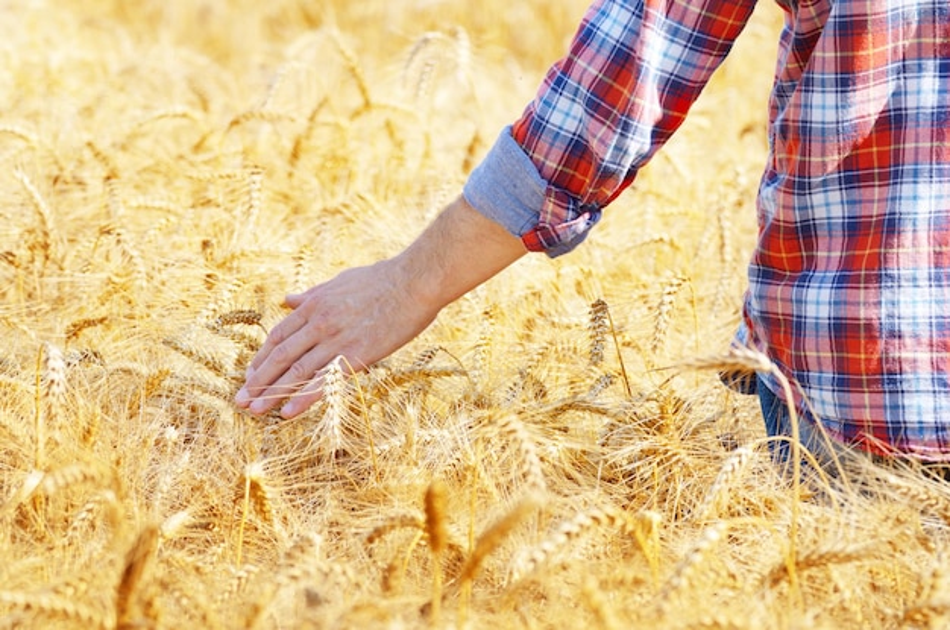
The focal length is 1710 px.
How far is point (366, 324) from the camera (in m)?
1.61
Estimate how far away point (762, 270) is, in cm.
157.0
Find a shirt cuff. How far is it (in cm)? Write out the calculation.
Pixel: (510, 192)
Endpoints: (487, 154), (553, 257)
Span in pixels = √((553 − 487)² + (257 − 154)²) = 122 px
Actual span ≈ 11.1 cm
Depth = focal length × actual span / span in pixels = 1710 × 11.1 / 122 = 155.6 cm
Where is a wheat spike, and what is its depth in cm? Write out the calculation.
Pixel: (571, 536)
Endpoints: (512, 571), (621, 510)
Span in pixels = √((621 − 512)² + (571 − 510)²) = 125 px
Actual span ≈ 9.8 cm
Depth = focal length × actual span / span in pixels = 1710 × 9.8 / 125 = 134.1 cm
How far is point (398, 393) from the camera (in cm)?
169.7
